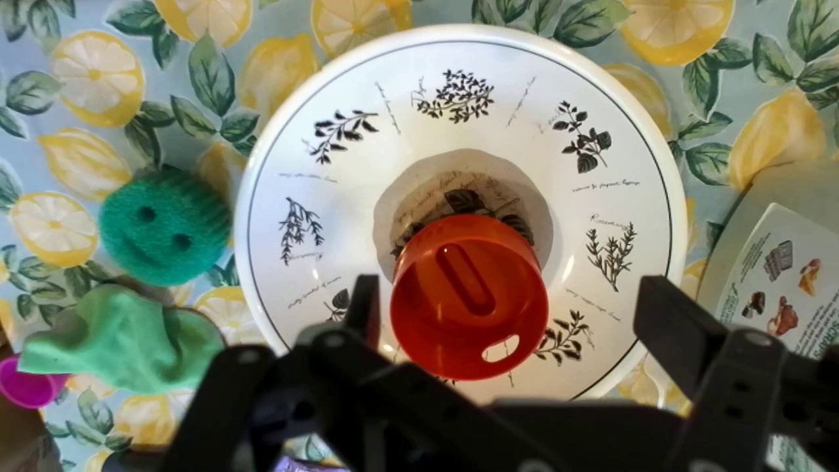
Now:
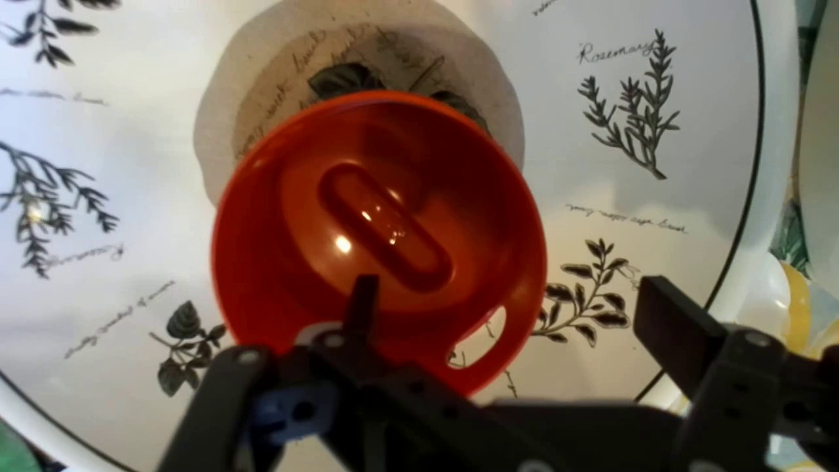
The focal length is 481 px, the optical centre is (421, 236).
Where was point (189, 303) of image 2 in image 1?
[345, 290]
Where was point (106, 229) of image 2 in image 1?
[317, 244]
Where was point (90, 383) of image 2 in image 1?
[296, 324]
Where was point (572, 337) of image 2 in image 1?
[549, 358]
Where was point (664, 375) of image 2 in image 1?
[590, 389]
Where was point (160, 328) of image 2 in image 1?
[329, 300]
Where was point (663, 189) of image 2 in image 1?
[615, 296]
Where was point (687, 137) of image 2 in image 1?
[632, 276]
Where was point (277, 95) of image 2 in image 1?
[426, 196]
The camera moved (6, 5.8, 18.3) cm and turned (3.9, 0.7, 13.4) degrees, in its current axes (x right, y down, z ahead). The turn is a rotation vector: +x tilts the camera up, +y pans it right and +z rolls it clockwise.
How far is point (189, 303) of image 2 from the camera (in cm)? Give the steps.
Same point in image 1: (345, 290)
Lens distortion: small
With the camera's turn undone = (345, 290) rotated by (-3.9, -0.7, -13.4) degrees = (357, 340)
Disparity in x = 357 - 189 = 168 px
Pixels from centre = 357 - 421 = -64 px
Depth = (focal length × move right - pixels from centre × move ahead) / disparity = (481 × 6 - (-64) × 18.3) / 168 = (2886 - (-1171.2)) / 168 = 4057.2 / 168 = 24.1 cm
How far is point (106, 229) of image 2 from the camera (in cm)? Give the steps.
Same point in image 1: (317, 244)
Lens distortion: small
With the camera's turn undone = (317, 244) rotated by (-3.9, -0.7, -13.4) degrees = (319, 301)
Disparity in x = 319 - 106 = 213 px
Pixels from centre = 319 - 421 = -102 px
Depth = (focal length × move right - pixels from centre × move ahead) / disparity = (481 × 6 - (-102) × 18.3) / 213 = (2886 - (-1866.6)) / 213 = 4752.6 / 213 = 22.3 cm
